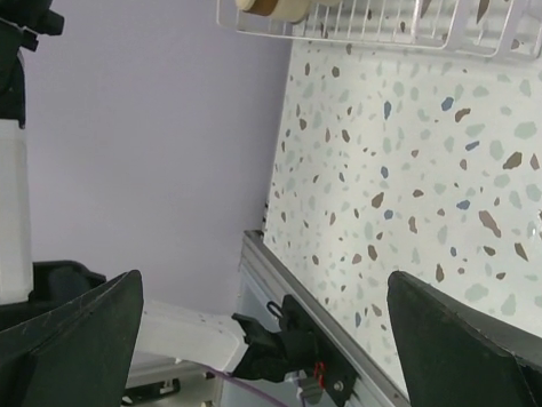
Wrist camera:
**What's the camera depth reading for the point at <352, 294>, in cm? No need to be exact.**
61cm

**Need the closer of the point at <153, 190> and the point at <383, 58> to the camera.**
the point at <383, 58>

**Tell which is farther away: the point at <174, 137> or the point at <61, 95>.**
the point at <174, 137>

